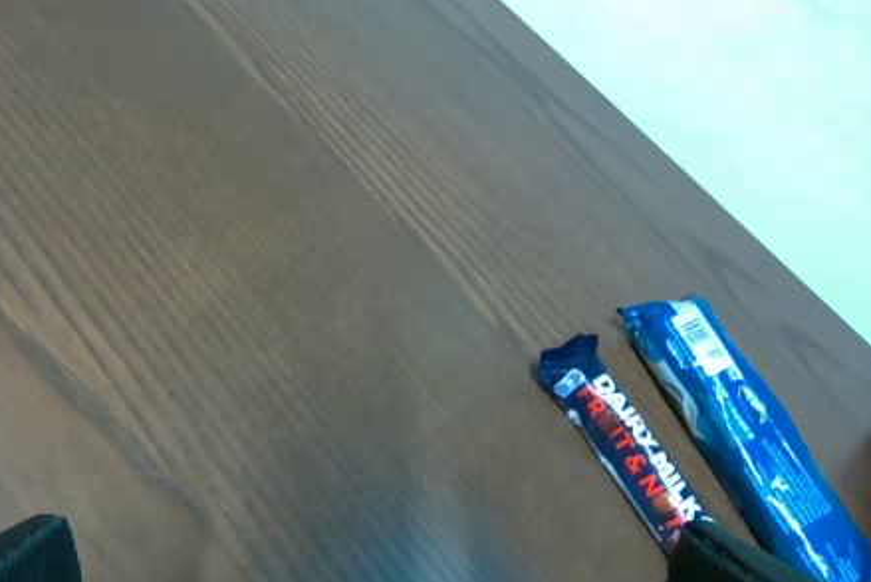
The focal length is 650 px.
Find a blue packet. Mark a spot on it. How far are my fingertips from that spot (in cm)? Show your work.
Where the fingertips would meet: at (360, 553), depth ≈ 9.5 cm
Blue packet: at (727, 406), depth ≈ 33.1 cm
Forward = object depth − fingertip depth = 33.1 − 9.5 = 23.6 cm
Right of the fingertips ≈ 18.7 cm
Down from the fingertips ≈ 0.8 cm
Straight-line distance = √(forward² + right² + down²) = √(23.6² + 18.7² + 0.8²) = 30.1 cm
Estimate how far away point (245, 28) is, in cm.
38.8
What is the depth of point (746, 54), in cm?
52.1
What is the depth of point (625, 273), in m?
0.424
